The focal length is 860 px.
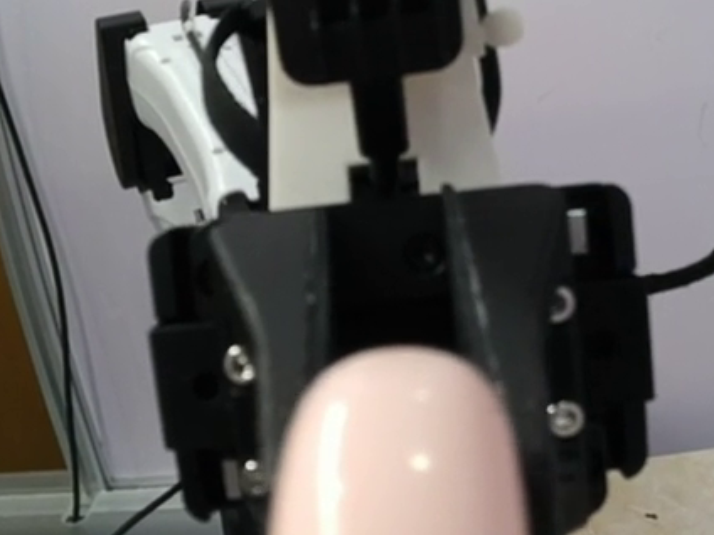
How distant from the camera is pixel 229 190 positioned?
343mm

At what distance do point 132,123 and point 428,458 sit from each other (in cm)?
44.9

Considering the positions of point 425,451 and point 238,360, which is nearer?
point 425,451

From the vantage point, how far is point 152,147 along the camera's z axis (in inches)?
19.52

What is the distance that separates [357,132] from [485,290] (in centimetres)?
6.3

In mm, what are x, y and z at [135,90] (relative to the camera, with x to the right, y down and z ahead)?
(-122, -97, 462)

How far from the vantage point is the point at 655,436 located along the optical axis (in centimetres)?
79.8

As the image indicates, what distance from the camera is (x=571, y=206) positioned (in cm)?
17.8

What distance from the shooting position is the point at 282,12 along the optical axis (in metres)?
0.153

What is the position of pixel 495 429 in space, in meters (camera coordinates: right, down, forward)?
(0.012, 0.014, 0.072)

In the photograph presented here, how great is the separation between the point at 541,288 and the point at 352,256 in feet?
0.153

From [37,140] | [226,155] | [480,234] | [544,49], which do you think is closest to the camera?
[480,234]

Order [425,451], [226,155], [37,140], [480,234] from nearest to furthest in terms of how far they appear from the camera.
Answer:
1. [425,451]
2. [480,234]
3. [226,155]
4. [37,140]

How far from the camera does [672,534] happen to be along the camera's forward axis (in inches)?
25.07

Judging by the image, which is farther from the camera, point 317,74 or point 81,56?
point 81,56

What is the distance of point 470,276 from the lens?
128 millimetres

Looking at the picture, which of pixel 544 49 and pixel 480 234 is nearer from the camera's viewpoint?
pixel 480 234

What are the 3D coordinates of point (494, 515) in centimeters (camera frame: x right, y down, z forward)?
(1.0, 1.9, 6.4)

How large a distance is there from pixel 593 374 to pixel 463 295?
0.200 feet

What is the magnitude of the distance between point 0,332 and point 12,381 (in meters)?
0.057

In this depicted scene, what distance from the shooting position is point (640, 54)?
0.678m

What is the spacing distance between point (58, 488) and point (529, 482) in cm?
84.8

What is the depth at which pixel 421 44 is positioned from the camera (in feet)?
0.504
